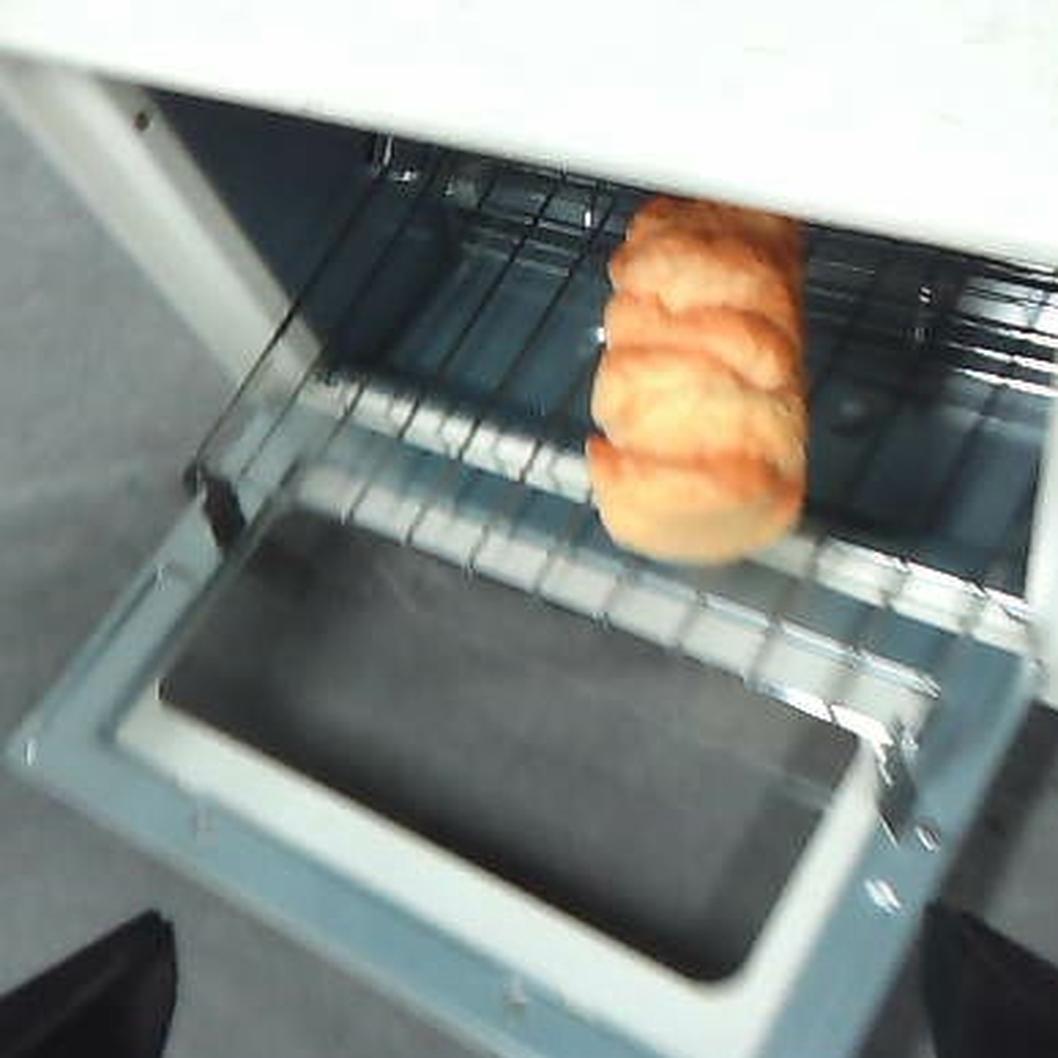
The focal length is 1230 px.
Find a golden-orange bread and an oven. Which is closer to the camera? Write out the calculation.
Golden-orange bread: at (739, 340), depth ~ 30.8 cm
Oven: at (624, 813), depth ~ 40.0 cm
Compare the depths: 30.8 < 40.0
Answer: golden-orange bread
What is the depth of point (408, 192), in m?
0.461
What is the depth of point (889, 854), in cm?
33.4
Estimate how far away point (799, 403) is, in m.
0.315
